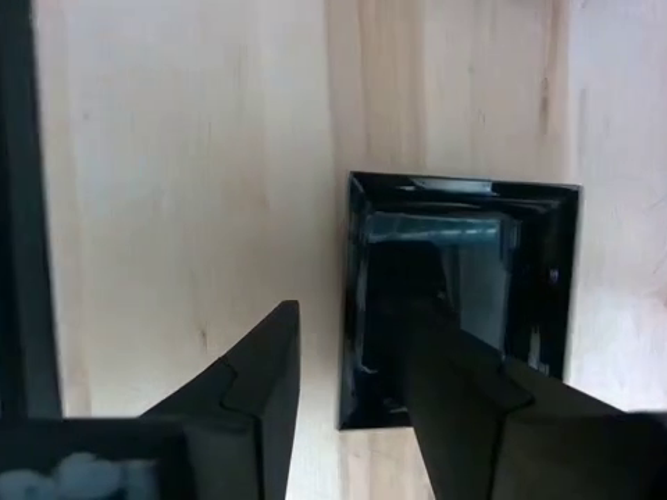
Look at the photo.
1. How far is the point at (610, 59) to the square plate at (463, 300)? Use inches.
3.3 inches
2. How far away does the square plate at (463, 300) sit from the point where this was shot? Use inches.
4.5 inches
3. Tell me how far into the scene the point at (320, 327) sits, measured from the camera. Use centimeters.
12.1 centimeters
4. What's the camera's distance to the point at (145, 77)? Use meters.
0.107 meters
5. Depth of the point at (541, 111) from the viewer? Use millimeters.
130 millimeters
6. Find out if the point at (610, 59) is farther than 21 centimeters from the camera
no
